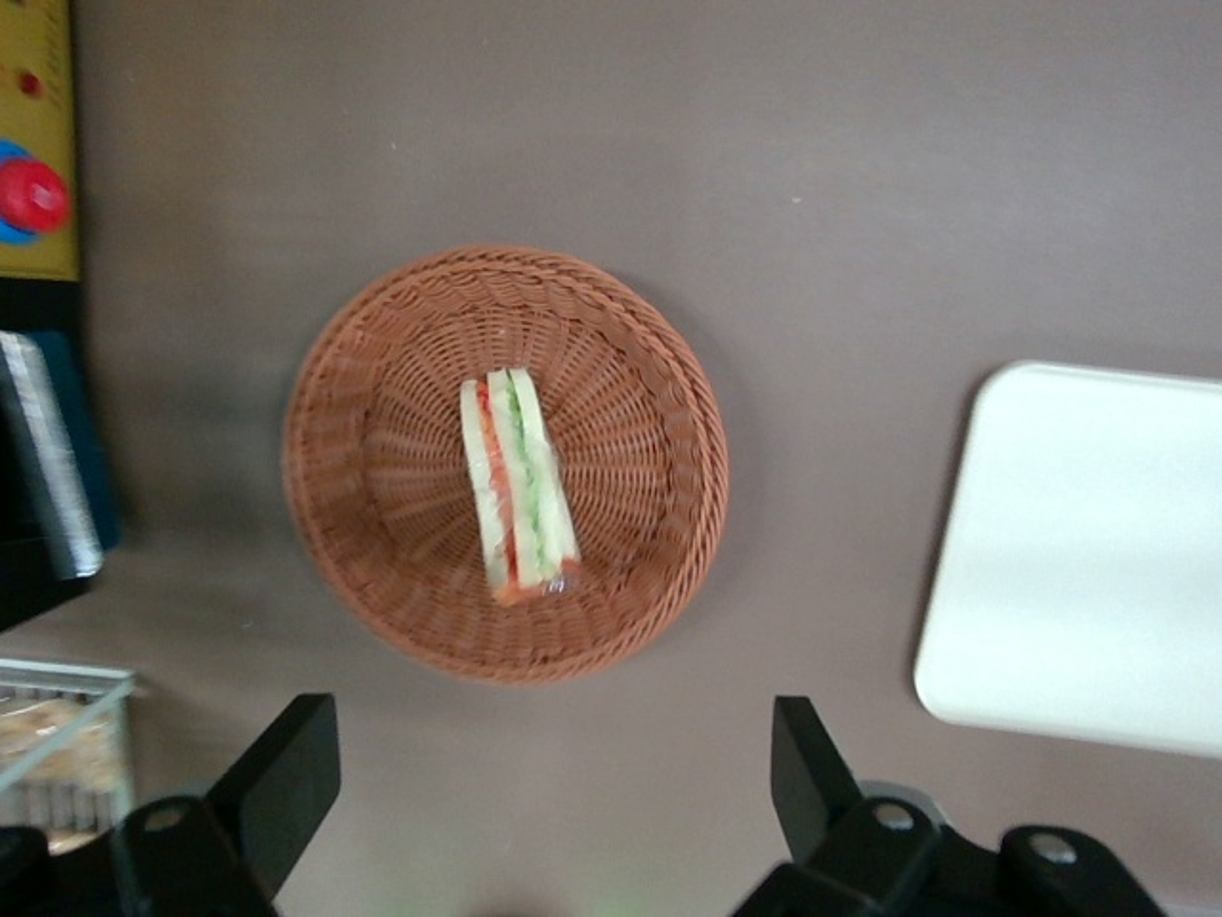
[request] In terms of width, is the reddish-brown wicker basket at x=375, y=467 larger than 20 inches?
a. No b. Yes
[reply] a
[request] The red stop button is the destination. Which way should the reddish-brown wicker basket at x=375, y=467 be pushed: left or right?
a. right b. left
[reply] b
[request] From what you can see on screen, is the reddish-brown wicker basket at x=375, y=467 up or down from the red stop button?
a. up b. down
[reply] b
